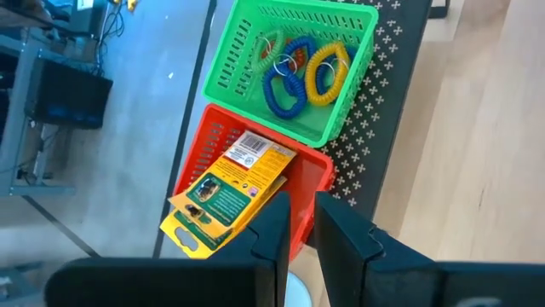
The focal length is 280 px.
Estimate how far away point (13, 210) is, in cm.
333.7
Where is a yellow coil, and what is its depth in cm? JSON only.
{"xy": [320, 101], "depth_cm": 25.9}
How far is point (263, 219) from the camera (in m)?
0.079
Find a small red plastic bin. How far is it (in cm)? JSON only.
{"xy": [309, 171], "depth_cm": 27.5}
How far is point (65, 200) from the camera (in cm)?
266.7
